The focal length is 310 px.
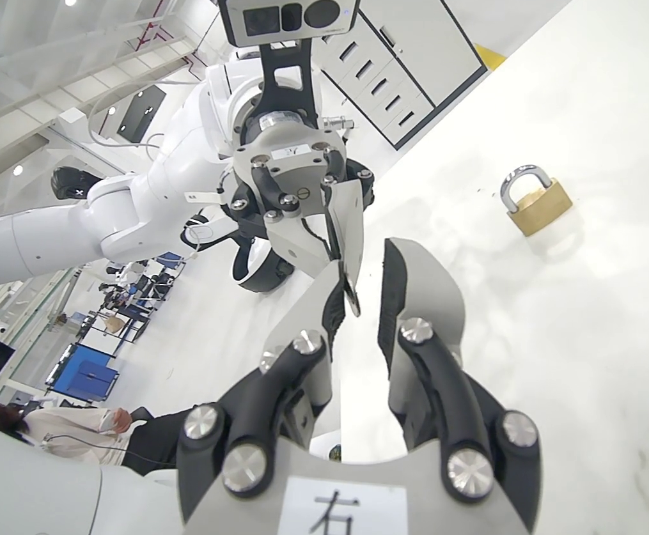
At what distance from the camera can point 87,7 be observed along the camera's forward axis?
3799 mm

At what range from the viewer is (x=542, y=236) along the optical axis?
0.240 m

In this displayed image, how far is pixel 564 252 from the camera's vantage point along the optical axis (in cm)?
21.9

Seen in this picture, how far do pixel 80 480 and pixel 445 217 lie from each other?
1.663 feet

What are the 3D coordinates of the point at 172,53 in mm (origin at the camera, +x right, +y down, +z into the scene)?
(-2589, -3656, 5080)

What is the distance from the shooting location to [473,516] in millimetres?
49

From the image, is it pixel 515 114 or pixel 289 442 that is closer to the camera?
pixel 289 442

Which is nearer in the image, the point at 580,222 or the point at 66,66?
the point at 580,222

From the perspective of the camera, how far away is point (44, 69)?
3.784 meters

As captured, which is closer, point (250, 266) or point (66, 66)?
point (250, 266)

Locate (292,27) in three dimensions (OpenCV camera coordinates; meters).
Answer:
(-0.016, -0.119, 0.145)

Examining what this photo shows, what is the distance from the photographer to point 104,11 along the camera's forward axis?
412.4cm

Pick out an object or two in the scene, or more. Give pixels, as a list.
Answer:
- key [350, 293]

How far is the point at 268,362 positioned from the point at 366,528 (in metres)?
0.044

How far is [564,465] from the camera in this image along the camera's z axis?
16.1cm

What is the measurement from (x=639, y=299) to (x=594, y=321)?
28mm

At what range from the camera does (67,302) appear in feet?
15.659

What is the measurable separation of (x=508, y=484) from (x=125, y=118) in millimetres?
6497
